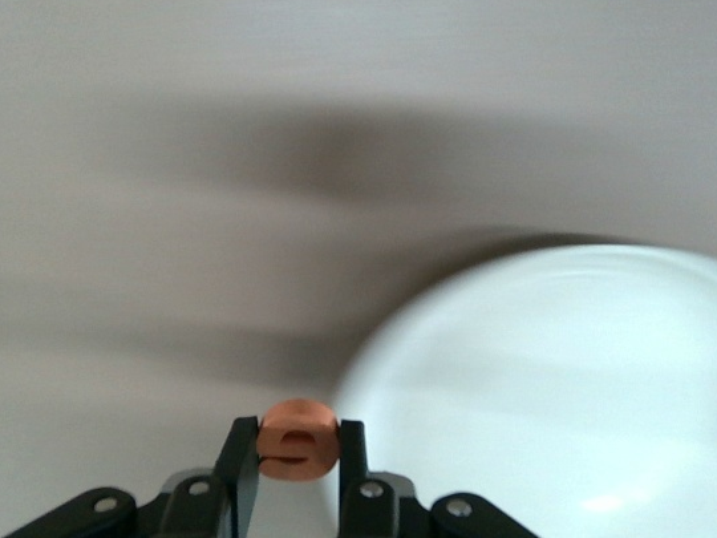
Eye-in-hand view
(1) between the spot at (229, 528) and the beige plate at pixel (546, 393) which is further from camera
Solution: The beige plate at pixel (546, 393).
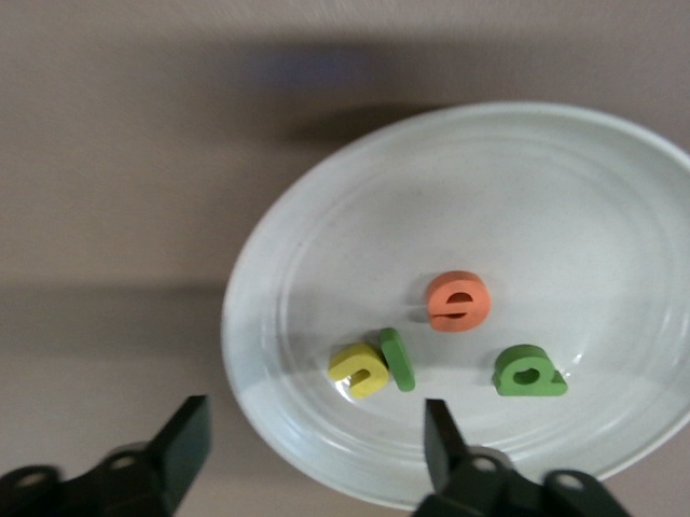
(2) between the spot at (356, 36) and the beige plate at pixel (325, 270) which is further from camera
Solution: The beige plate at pixel (325, 270).
